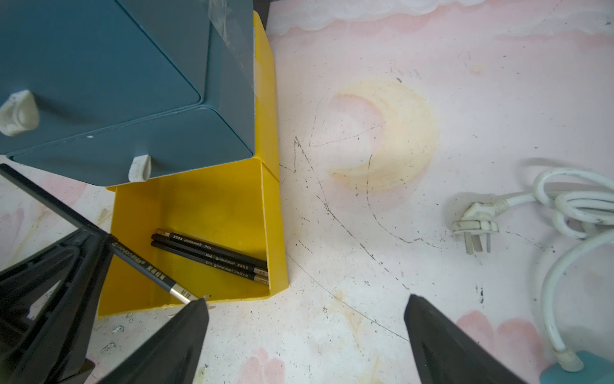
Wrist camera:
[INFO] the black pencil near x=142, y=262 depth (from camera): 14.8 centimeters.
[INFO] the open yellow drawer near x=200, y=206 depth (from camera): 29.0 centimeters.
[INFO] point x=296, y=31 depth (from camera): 36.1 centimeters.
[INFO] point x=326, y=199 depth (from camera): 26.2 centimeters.
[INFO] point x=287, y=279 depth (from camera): 23.6 centimeters.
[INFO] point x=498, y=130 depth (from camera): 24.3 centimeters.
